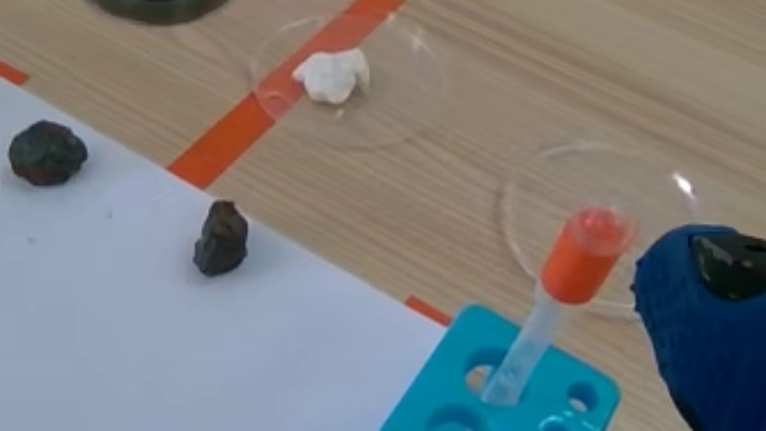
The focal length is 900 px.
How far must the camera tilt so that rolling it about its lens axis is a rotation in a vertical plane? 50 degrees
